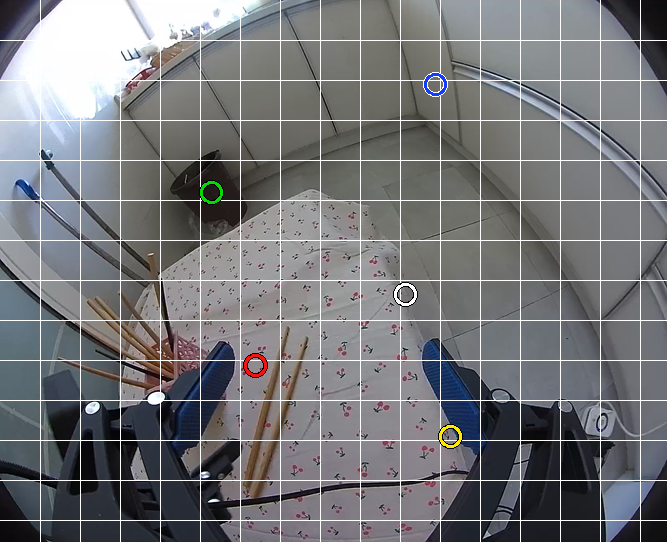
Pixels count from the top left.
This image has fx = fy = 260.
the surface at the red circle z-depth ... 343 mm
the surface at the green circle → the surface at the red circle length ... 802 mm
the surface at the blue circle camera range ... 681 mm
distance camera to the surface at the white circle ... 365 mm
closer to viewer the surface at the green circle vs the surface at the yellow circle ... the surface at the yellow circle
